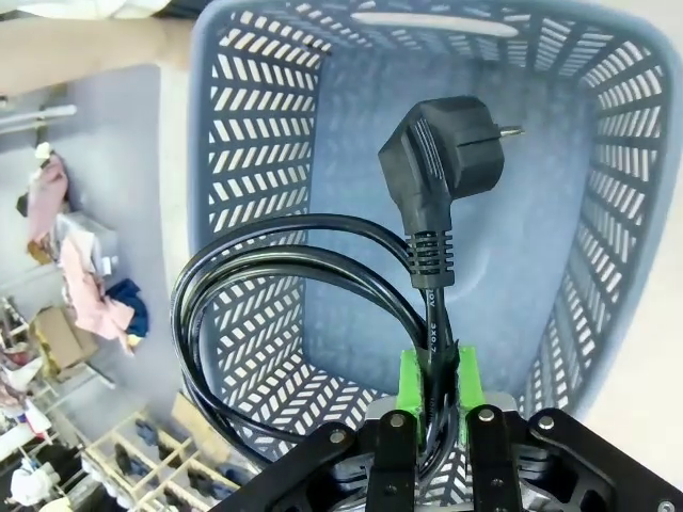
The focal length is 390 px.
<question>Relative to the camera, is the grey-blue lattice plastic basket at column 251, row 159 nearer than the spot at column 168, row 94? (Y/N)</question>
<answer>Y</answer>
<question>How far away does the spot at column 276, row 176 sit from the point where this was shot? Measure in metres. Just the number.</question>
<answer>0.260</answer>
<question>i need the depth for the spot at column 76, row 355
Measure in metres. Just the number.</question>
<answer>2.390</answer>
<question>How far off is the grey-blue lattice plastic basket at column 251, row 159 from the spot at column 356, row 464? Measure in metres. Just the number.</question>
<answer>0.191</answer>
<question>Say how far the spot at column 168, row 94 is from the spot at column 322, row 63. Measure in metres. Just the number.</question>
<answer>1.587</answer>
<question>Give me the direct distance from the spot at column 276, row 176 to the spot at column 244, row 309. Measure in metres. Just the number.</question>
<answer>0.096</answer>
